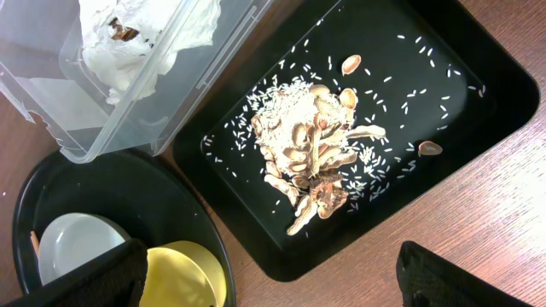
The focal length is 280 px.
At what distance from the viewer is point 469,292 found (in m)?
0.062

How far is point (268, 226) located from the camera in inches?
12.14

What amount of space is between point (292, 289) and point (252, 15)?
300 millimetres

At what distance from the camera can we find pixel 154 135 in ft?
1.074

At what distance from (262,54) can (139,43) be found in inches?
5.08

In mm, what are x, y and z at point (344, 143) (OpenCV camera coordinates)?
(72, -9, 270)

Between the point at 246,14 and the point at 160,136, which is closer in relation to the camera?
the point at 246,14

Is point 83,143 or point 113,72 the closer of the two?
point 83,143

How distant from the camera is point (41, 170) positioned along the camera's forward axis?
38.0 centimetres

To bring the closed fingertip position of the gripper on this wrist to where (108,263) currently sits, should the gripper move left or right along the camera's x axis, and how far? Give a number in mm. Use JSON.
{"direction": "left", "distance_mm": 44}

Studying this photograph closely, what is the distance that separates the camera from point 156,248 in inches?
11.78

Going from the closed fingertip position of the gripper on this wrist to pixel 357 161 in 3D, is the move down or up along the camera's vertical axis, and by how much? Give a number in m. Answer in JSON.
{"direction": "up", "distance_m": 0.027}

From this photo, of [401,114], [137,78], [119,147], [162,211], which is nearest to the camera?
[137,78]

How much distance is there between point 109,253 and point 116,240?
34.7cm

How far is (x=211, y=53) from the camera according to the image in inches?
11.64

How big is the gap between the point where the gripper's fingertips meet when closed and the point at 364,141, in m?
0.199

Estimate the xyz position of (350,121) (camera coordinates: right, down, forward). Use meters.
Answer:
(0.077, -0.031, 0.267)

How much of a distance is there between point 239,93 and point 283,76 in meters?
0.050

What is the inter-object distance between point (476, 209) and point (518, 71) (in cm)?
12.2

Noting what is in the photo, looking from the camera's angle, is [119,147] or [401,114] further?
[119,147]

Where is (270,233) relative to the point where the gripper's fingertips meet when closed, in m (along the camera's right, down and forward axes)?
(0.000, 0.054, 0.214)

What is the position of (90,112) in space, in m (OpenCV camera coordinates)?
(-0.199, -0.045, 0.302)

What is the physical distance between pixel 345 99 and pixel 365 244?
0.489ft

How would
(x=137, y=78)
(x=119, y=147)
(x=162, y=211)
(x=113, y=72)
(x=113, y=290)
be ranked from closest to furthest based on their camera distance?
(x=113, y=290), (x=137, y=78), (x=119, y=147), (x=113, y=72), (x=162, y=211)

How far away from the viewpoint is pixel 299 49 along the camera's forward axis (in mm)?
273

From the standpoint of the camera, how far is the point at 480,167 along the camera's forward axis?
9.69 inches

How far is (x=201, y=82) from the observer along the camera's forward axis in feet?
1.001
